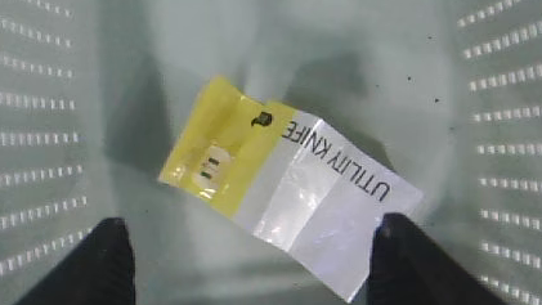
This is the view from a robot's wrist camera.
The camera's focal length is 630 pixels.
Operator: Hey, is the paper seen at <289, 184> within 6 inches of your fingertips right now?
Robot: Yes
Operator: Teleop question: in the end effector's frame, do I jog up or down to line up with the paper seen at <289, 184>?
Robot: Down
